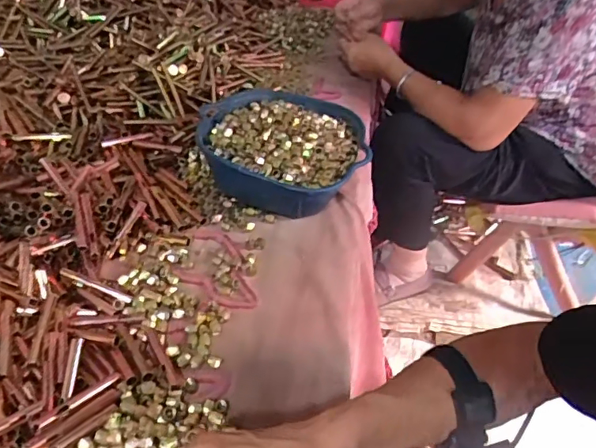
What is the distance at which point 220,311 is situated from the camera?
22.54 inches

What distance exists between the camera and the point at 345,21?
1.040 m

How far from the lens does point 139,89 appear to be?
86.2 centimetres

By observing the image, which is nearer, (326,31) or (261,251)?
(261,251)

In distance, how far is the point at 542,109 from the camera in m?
0.942

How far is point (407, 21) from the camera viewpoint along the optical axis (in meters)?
1.223

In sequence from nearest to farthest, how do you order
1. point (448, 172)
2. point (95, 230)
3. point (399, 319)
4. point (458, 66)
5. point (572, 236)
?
point (95, 230) → point (448, 172) → point (572, 236) → point (399, 319) → point (458, 66)

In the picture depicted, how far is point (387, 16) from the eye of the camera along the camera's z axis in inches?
46.74

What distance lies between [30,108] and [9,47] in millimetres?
303

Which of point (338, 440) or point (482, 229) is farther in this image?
point (482, 229)

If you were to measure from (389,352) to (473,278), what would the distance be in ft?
1.079

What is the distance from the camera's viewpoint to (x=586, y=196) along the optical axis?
1.001 metres

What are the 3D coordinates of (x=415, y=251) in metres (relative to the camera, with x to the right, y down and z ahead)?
(0.252, 0.059, 1.094)

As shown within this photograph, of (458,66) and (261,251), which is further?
(458,66)

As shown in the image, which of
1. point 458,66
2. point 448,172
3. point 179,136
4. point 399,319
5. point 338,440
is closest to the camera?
point 338,440

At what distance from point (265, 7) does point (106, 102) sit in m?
0.579

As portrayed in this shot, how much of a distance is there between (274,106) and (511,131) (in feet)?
1.406

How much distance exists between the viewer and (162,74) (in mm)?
833

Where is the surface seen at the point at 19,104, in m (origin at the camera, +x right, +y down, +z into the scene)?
(-0.448, -0.193, 0.820)

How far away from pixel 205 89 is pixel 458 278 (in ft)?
2.452

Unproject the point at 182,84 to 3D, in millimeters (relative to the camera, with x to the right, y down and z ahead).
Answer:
(-195, -235, 856)

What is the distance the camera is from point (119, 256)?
2.092 ft

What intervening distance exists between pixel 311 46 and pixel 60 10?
544 mm
